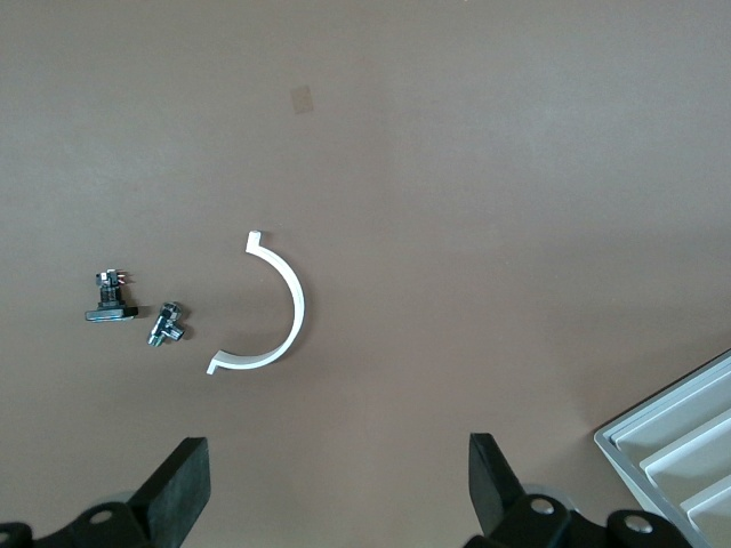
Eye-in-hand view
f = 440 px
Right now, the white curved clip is 43.9 cm from the gripper tips.
